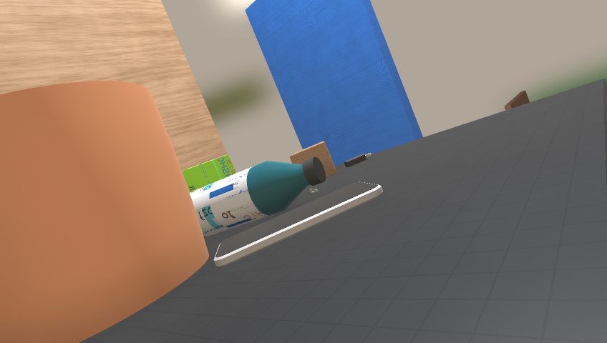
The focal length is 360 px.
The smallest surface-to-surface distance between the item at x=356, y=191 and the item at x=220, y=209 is 31 mm.
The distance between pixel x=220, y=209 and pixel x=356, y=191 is 181 mm.
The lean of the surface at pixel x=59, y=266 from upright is 5°.
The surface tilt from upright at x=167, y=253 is 6°.
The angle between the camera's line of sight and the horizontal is 4°.
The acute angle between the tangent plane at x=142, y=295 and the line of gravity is 7°.
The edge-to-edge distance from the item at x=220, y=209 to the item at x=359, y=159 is 169 mm.
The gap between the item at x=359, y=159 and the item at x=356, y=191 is 228 mm.
